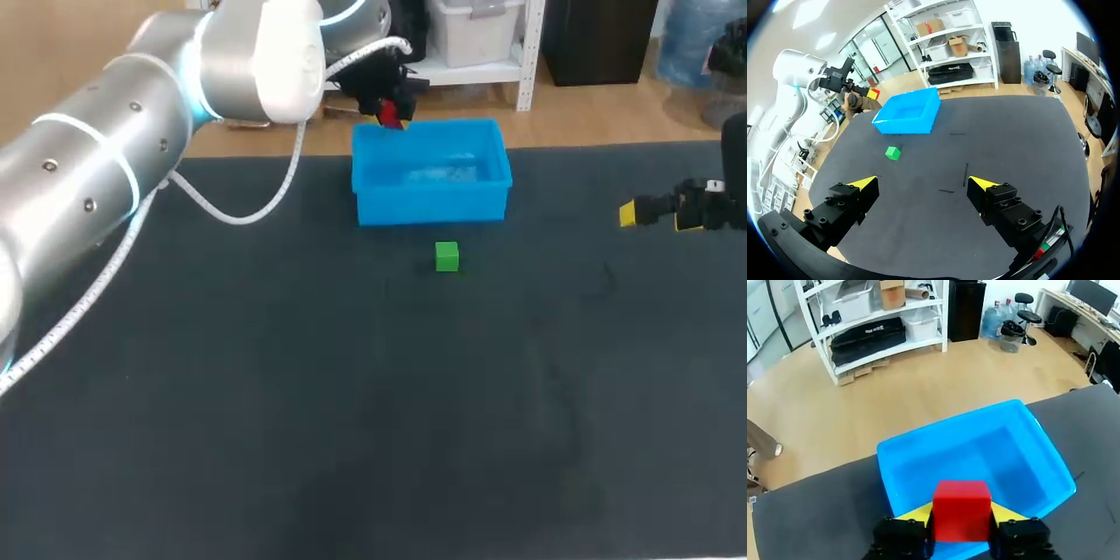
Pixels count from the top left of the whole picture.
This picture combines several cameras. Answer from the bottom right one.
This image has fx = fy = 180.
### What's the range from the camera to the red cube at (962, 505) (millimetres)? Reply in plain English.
Estimated at 90 millimeters.

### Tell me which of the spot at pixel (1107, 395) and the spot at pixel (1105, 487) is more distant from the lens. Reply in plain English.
Probably the spot at pixel (1107, 395).

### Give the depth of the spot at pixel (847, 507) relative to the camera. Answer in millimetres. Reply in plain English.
Estimated at 245 millimeters.

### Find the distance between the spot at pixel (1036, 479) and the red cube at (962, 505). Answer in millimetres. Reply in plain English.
Roughly 220 millimeters.

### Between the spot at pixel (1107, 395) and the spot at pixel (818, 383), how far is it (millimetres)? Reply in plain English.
I get 2190 millimeters.

